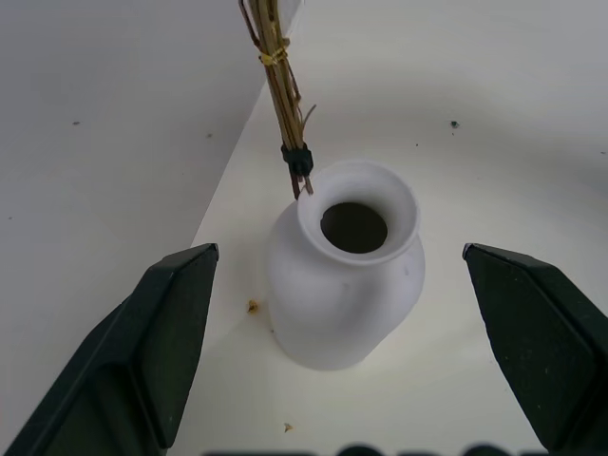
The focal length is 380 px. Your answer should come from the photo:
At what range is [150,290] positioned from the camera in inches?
2.77

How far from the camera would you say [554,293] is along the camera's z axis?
0.07m

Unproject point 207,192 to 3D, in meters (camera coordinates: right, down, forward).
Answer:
(-0.083, -0.032, 0.319)

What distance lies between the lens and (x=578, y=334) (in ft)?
0.20

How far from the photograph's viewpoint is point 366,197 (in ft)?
0.48

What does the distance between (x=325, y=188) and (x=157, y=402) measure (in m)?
0.10

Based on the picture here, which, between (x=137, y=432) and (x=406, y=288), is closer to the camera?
(x=137, y=432)

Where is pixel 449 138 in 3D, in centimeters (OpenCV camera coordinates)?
(13.1, -8.3, 34.1)

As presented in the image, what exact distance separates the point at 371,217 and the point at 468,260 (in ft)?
0.16

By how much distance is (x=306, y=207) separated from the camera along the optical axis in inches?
5.43

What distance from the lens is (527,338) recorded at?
76 mm

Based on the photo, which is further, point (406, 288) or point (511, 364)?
point (406, 288)

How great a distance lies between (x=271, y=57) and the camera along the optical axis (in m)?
0.10

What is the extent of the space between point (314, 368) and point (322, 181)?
0.476 feet

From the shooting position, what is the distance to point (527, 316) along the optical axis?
7.6 cm

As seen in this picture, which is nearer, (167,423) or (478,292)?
(167,423)

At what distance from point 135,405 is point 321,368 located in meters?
0.19

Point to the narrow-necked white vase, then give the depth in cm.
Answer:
[348,286], 14.7 cm
